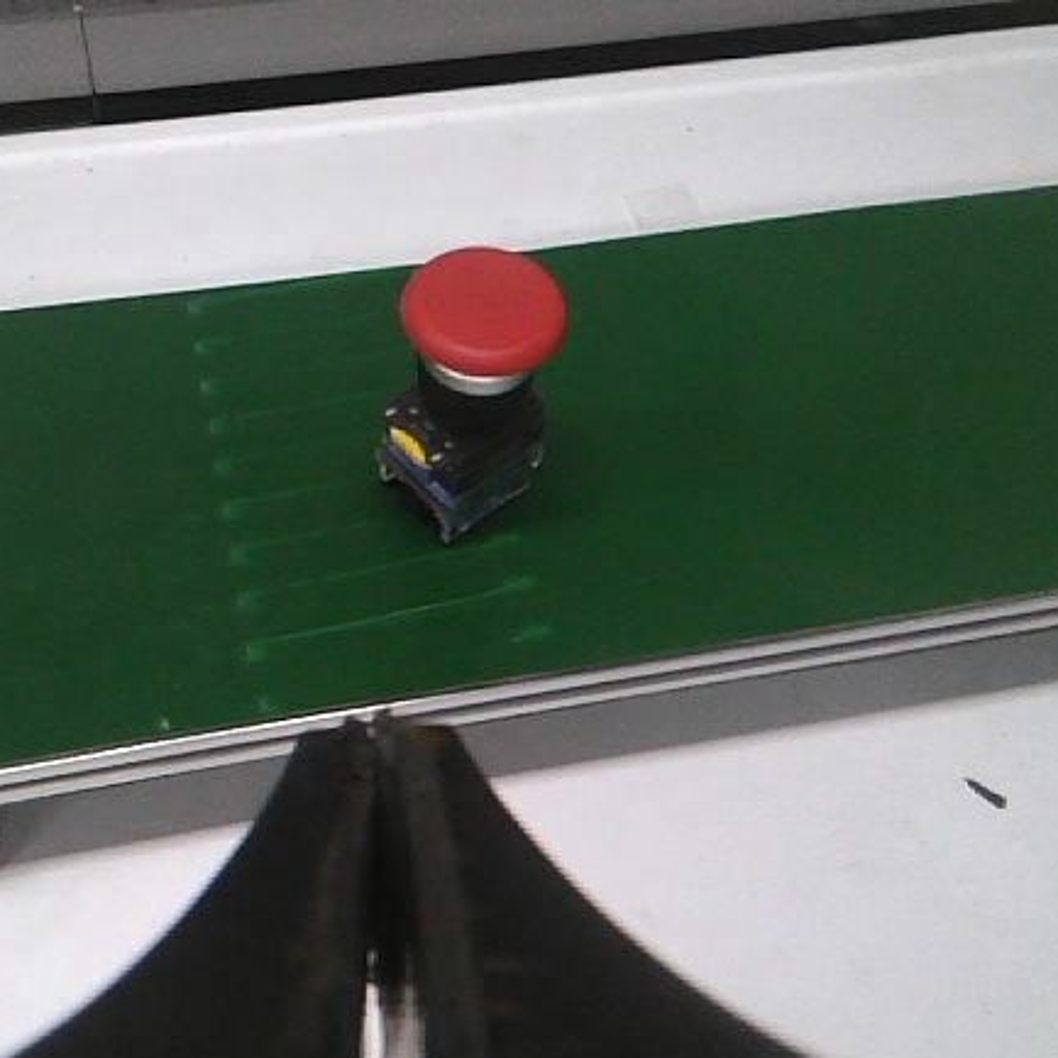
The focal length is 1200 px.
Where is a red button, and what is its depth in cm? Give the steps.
Pixel: (482, 311)
Opposite edges: (401, 311), (565, 311)
Apparent size = 565 − 401 = 164 px
Actual size ≈ 3.8 cm
Depth = focal length × actual size ÷ apparent size = 1200 × 3.8 ÷ 164 = 27.8 cm
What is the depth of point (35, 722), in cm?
29.5
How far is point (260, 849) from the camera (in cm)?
9.1
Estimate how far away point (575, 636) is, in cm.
31.4
